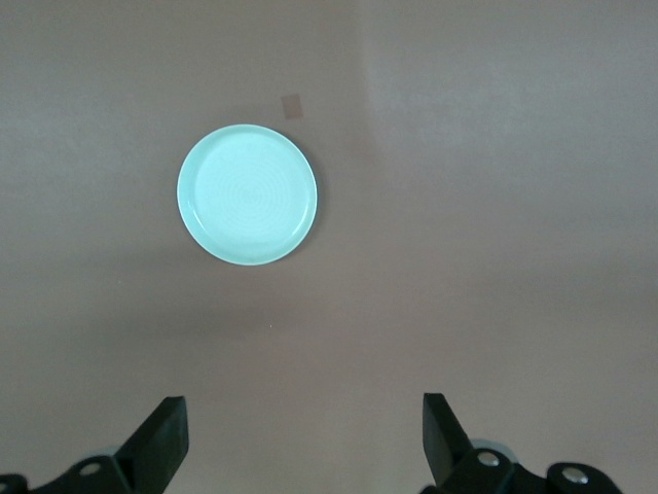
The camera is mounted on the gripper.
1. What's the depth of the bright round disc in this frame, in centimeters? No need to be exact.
54
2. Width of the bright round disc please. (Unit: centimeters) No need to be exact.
18
